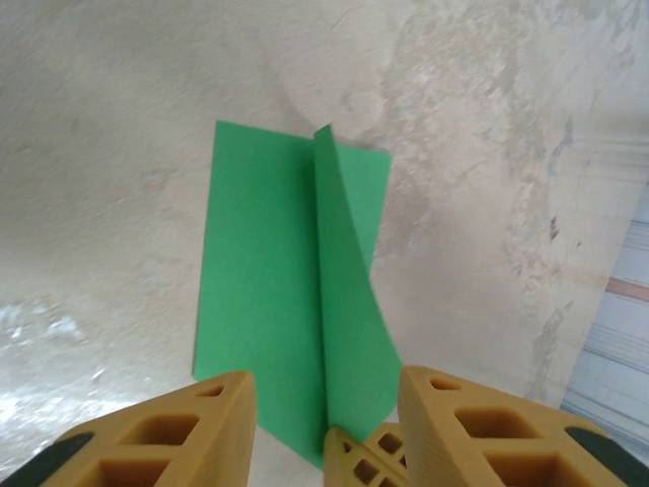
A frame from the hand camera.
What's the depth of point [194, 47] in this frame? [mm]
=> About 130 mm
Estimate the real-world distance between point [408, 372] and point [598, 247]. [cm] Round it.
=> About 58 cm
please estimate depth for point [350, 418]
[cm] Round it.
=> About 20 cm
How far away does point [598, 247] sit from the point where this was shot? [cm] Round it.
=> About 53 cm
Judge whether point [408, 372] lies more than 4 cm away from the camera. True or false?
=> True
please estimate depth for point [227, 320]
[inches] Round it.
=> About 6 in
